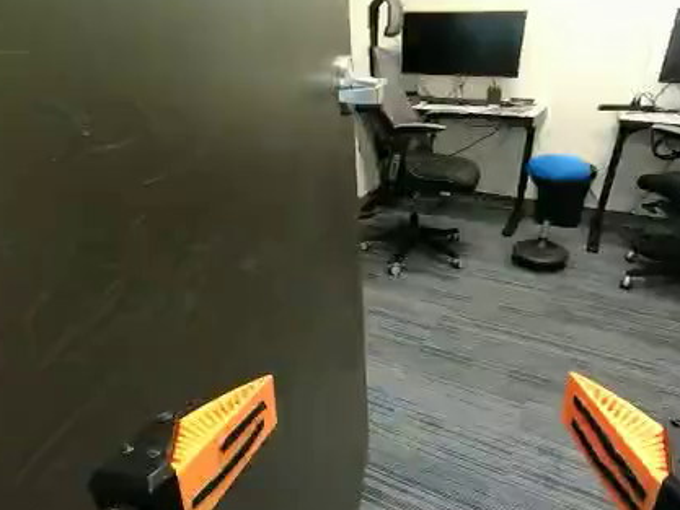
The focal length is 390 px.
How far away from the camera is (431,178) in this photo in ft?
6.355

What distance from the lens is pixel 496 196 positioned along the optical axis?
120.27 inches

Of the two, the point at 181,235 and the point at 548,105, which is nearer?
the point at 181,235

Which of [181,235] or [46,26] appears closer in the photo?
[46,26]

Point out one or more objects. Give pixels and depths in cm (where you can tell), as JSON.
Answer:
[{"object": "black mesh office chair", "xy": [419, 175]}, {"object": "silver handle", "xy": [359, 88], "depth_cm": 63.8}, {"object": "round blue-topped stool", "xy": [561, 171], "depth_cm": 181.4}]

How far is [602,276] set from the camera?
6.465 feet

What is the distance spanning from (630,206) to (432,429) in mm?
2399

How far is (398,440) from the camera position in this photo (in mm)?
1173

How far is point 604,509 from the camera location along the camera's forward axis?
2.886 feet

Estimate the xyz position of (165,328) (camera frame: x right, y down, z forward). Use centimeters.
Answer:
(-11.8, 5.2, 28.8)

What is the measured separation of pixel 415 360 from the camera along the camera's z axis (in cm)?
150.4

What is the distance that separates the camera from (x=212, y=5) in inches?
13.31

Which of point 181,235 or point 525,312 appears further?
point 525,312

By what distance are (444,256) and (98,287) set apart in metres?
2.183

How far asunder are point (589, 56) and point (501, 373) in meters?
2.230

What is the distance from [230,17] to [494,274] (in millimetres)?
1984

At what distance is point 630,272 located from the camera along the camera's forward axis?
185.2 centimetres

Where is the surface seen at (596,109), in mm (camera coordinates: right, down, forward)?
(1709, -982, 2456)
